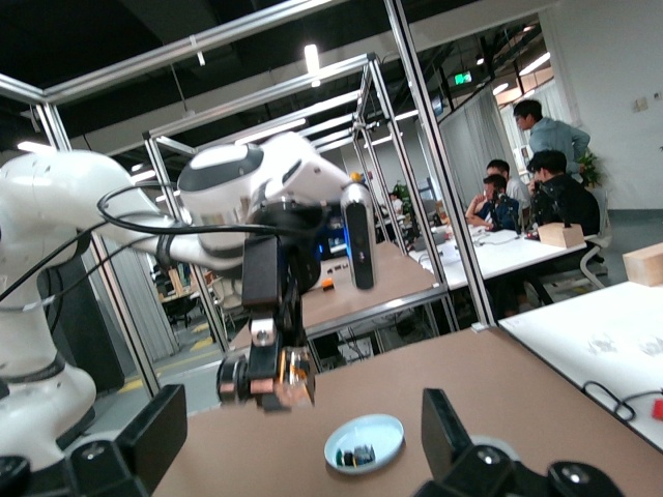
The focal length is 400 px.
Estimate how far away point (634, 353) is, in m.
0.921
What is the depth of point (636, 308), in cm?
113.1
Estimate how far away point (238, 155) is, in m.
0.455
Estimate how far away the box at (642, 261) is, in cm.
131.4
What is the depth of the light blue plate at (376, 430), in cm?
87.3
